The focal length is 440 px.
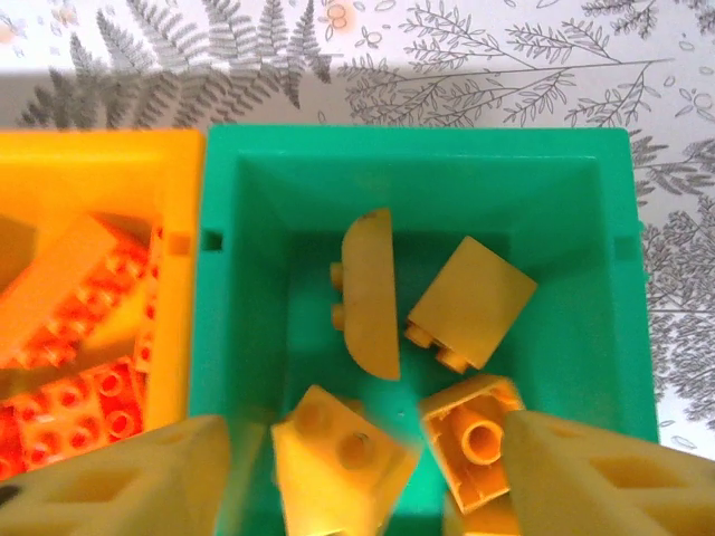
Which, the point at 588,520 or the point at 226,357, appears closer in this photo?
the point at 588,520

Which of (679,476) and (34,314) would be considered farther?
(34,314)

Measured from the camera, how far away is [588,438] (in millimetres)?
76

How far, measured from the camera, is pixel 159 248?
17.5 cm

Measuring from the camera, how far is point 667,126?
20.2 cm

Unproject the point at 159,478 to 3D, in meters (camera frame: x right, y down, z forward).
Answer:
(-0.031, 0.032, 0.066)

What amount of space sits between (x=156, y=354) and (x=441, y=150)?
0.312ft

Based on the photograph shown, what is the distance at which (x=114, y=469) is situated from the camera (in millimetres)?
70

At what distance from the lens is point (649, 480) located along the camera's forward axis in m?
0.070

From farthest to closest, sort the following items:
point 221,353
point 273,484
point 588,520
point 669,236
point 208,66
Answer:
point 208,66 > point 669,236 > point 273,484 > point 221,353 > point 588,520

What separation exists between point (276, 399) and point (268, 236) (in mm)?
64

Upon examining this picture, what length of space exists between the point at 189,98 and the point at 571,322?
7.77 inches

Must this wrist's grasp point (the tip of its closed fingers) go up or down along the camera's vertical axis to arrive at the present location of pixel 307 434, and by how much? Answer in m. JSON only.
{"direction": "down", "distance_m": 0.022}

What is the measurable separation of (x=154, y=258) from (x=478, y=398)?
0.134 meters

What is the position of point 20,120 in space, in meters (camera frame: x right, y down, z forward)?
(-0.170, -0.074, 0.216)

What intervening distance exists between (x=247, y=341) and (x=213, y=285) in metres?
0.022

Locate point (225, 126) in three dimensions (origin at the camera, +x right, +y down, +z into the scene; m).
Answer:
(-0.039, -0.040, 0.124)

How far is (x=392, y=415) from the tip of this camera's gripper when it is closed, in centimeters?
9.2

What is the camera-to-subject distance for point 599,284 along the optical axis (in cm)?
12.1

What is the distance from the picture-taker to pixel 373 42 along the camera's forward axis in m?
0.215

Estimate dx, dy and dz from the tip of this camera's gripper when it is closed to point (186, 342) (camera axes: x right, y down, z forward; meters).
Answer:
(-0.048, -0.016, 0.023)

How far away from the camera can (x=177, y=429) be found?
3.24 inches

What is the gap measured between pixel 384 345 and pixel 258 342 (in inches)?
1.73

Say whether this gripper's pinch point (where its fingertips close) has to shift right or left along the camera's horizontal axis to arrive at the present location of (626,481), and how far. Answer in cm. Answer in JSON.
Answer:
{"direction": "right", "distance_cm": 4.3}

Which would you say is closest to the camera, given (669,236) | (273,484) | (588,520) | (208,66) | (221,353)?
(588,520)

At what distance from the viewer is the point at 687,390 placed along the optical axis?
0.182 metres

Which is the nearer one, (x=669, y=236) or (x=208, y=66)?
(x=669, y=236)
